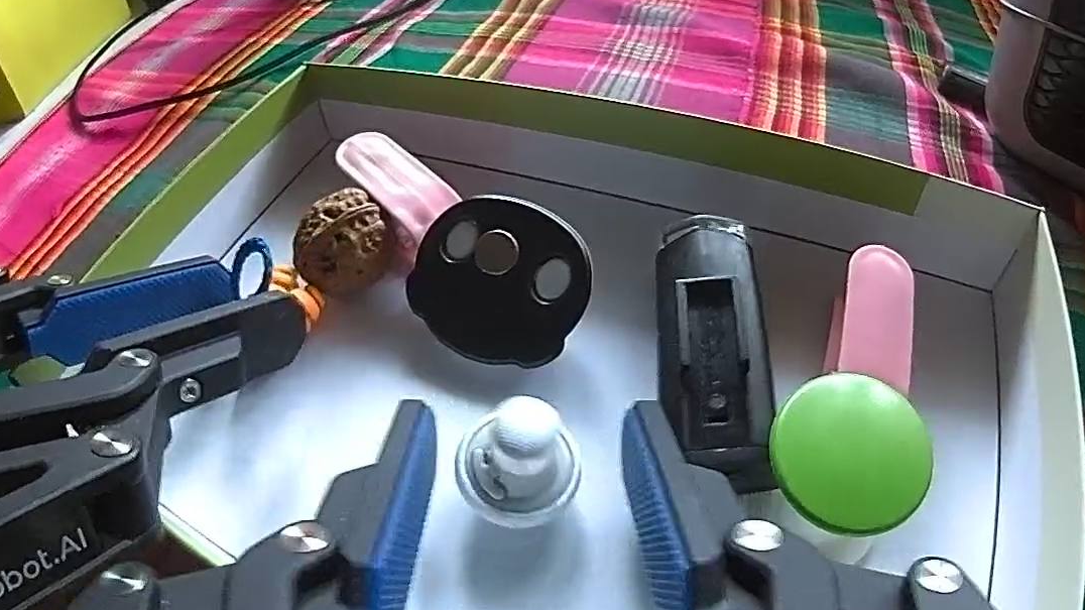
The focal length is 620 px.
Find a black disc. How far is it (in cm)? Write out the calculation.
Location: (497, 292)
Edge pixels: (458, 355), (542, 208)
Span in the image = √((542 − 458)² + (355 − 208)²) = 169 px
Actual span ≈ 4.2 cm
Depth = focal length × actual span ÷ span in the image = 620 × 4.2 ÷ 169 = 15.4 cm
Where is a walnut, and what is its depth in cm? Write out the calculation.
Location: (338, 242)
Edge pixels: (296, 267), (388, 221)
Span in the image = √((388 − 296)² + (267 − 221)²) = 103 px
Actual span ≈ 2.8 cm
Depth = focal length × actual span ÷ span in the image = 620 × 2.8 ÷ 103 = 16.9 cm
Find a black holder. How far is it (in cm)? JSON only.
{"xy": [709, 353], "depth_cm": 12.6}
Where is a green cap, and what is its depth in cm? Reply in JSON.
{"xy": [850, 459], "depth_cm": 9.6}
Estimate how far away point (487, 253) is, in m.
0.147
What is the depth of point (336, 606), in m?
0.070
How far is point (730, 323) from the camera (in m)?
0.130
